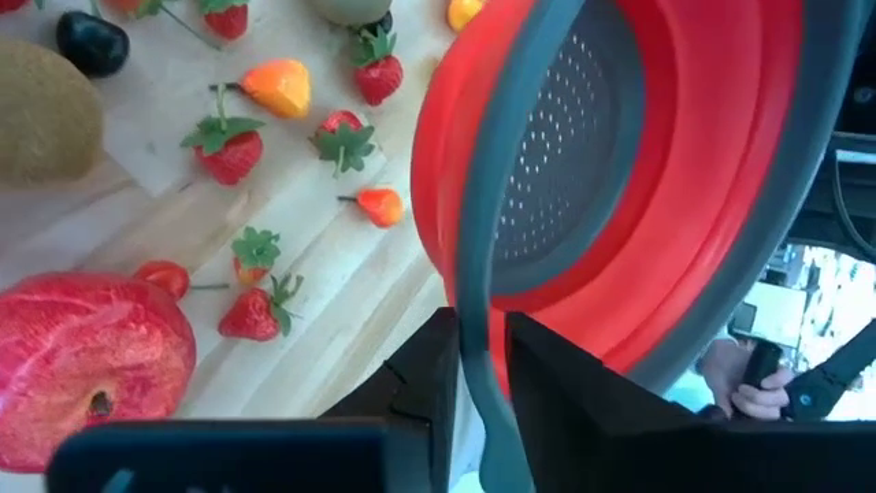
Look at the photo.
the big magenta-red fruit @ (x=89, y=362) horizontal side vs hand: left
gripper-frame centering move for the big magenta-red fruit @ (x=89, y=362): left: 0.137 meters / down: 0.036 meters
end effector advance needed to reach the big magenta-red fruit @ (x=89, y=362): 0.037 meters
